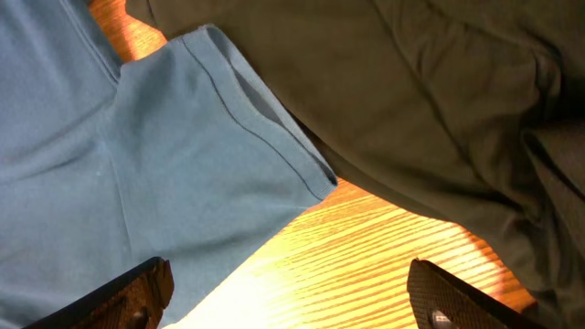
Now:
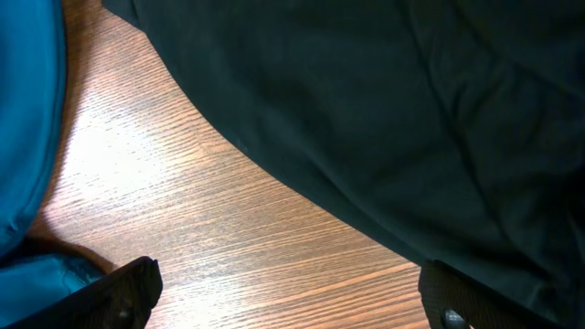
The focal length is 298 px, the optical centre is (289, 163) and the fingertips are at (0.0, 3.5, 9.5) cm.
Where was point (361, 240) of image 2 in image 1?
[354, 193]
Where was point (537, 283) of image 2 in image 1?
[511, 214]
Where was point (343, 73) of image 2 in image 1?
[322, 48]
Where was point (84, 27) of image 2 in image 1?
[113, 32]
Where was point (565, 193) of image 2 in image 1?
[522, 130]
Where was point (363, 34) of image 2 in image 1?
[335, 14]
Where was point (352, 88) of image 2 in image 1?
[331, 59]
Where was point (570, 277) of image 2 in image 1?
[538, 206]
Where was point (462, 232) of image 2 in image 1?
[441, 176]
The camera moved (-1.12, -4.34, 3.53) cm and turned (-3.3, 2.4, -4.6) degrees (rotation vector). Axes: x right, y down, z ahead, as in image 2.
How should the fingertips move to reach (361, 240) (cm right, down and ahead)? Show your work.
Same point in image 1: (354, 193)
Lens distortion: small
Without the rotation = (354, 193) rotated by (3.3, -2.4, 4.6) degrees = (339, 180)
Parallax in y = 180 − 240 = -60 px
Pixels from centre = 180 − 163 = 17 px
Depth = (focal length × move down − pixels from centre × move ahead) ÷ parallax = (298 × (-4.34) − 17 × 3.53) ÷ (-60) = (-1293.32 − 60.01) ÷ (-60) = -1353.33 ÷ (-60) = 22.6 cm
Right of the camera = (x − centre x) × depth ÷ focal length = (361 − 289) × 22.6 ÷ 298 = 5.5 cm
Down from the camera = (y − centre y) × depth ÷ focal length = (240 − 163) × 22.6 ÷ 298 = 5.8 cm
Offset = (right, down, depth) − fingertips = (5.5, 5.8, 22.6) − (0.0, 3.5, 9.5) = (5.5, 2.3, 13.1) cm
Between the fingers? no
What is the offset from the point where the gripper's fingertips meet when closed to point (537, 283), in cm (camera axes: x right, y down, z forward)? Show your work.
Same point in image 1: (511, 214)
Lens distortion: small
Without the rotation = (511, 214) rotated by (3.3, -2.4, 4.6) degrees = (486, 212)
Parallax in y = 212 − 283 = -71 px
Pixels from centre = 212 − 163 = 49 px
Depth = (focal length × move down − pixels from centre × move ahead) ÷ parallax = (298 × (-4.34) − 49 × 3.53) ÷ (-71) = (-1293.32 − 172.97) ÷ (-71) = -1466.29 ÷ (-71) = 20.7 cm
Right of the camera ≈ 17.5 cm
Down from the camera ≈ 8.4 cm
Offset = (right, down, depth) − fingertips = (17.5, 8.4, 20.7) − (0.0, 3.5, 9.5) = (17.5, 4.9, 11.2) cm
Between the fingers? no
